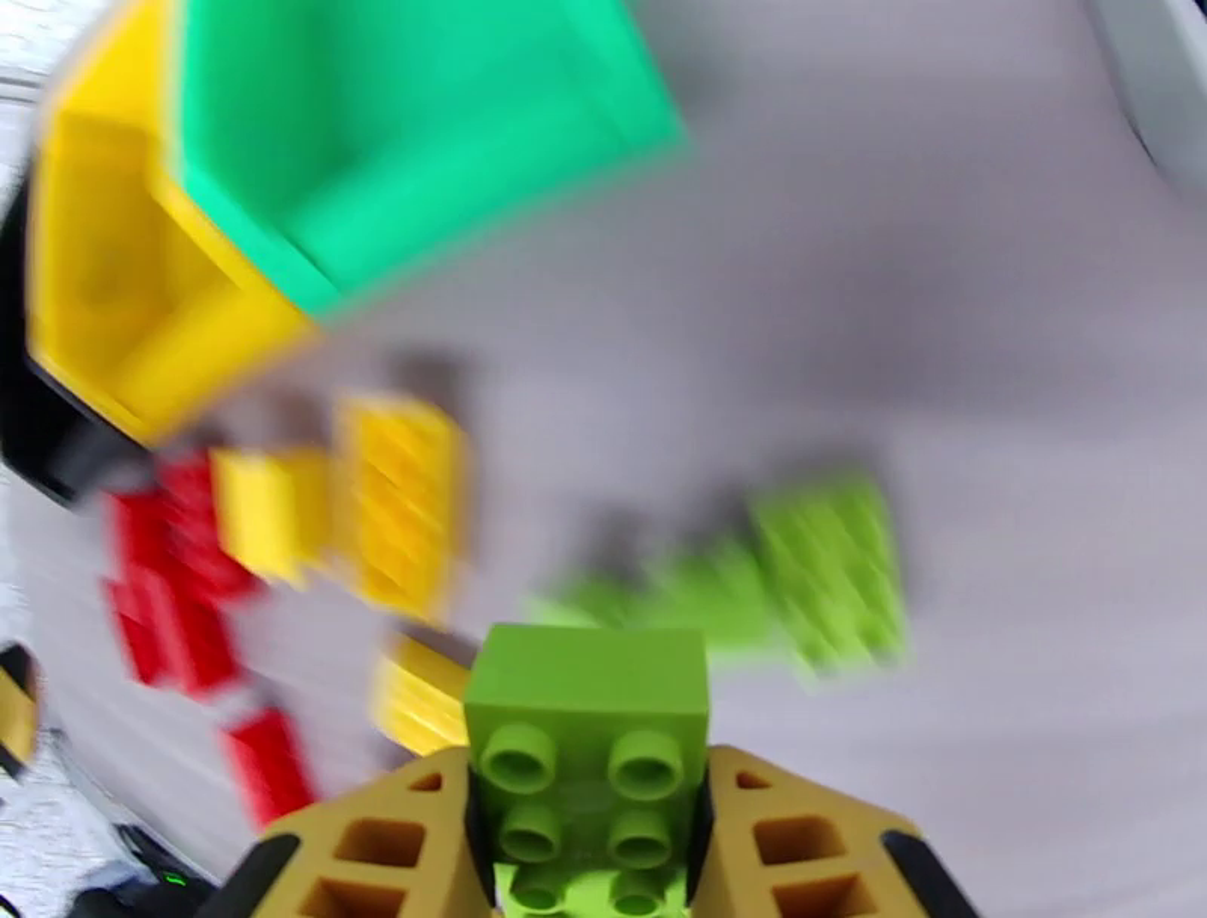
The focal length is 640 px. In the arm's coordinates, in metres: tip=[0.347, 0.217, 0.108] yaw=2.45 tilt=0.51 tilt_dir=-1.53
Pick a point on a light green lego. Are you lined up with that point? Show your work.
Light green lego: pixel (584, 719)
Spot straight below the gripper: (614, 782)
Gap right in the picture ≈ 0.003 m
Gap up in the picture ≈ 0.022 m
Picture right, in the arm's axes = (cos(yaw), sin(yaw)) = (cos(2.45), sin(2.45)) = (-0.770, 0.638)
Picture up, in the arm's axes = (-sin(yaw), cos(yaw)) = (-0.638, -0.770)
Move = gap right × picture right + gap up × picture up = 0.003 × (-0.770, 0.638) + 0.022 × (-0.638, -0.770) = (-0.016, -0.015) m
Goal = tip + move = (0.347, 0.217) + (-0.016, -0.015) = (0.331, 0.202) m
Distance to move = √((-0.016)² + (-0.015)²) = 0.022 m
Lined up (within 0.02 m)? 0.022 ≥ 0.02, so no
